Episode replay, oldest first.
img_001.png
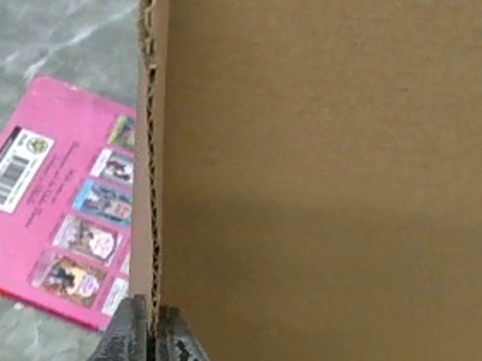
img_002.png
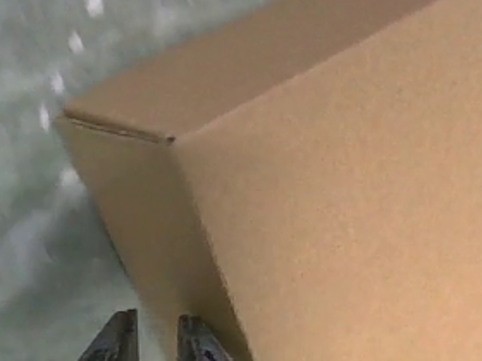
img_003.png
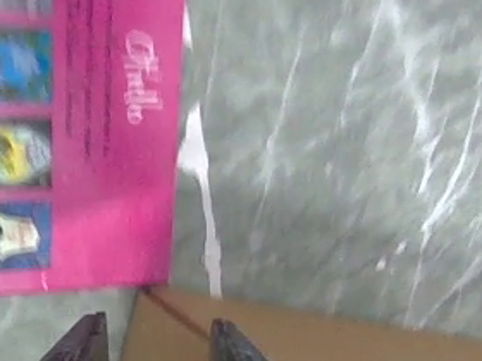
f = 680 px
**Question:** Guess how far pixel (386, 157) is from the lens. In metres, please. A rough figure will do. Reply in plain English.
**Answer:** 0.26 m.

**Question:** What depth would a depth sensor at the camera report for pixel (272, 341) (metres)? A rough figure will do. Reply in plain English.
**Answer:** Around 0.19 m.

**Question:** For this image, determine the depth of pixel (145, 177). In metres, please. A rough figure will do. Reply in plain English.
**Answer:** Pixel (145, 177) sits about 0.21 m away.

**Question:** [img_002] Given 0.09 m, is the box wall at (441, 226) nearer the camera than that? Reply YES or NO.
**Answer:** NO.

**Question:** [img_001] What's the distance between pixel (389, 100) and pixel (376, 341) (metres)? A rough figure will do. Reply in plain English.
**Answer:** roughly 0.09 m

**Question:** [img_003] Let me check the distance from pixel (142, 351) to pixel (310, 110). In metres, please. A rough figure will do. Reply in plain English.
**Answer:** Straight line: 0.10 m.

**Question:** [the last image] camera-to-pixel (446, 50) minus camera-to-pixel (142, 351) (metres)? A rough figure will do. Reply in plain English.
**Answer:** Roughly 0.06 m.

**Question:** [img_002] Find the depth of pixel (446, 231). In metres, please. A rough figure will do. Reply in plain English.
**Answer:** I'd estimate 0.15 m.

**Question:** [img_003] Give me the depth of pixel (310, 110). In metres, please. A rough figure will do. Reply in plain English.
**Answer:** I'd estimate 0.24 m.

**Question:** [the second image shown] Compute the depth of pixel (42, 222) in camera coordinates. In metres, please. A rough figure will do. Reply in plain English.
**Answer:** 0.16 m or so.

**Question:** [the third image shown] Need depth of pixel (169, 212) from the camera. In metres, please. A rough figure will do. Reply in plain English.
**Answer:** Depth: 0.21 m.

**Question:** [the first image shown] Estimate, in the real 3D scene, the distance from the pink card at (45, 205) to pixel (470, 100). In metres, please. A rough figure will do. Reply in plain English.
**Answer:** Roughly 0.23 m.

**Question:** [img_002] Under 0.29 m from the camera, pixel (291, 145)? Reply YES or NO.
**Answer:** YES.

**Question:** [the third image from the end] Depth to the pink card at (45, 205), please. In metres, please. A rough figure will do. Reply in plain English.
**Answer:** That's 0.34 m.

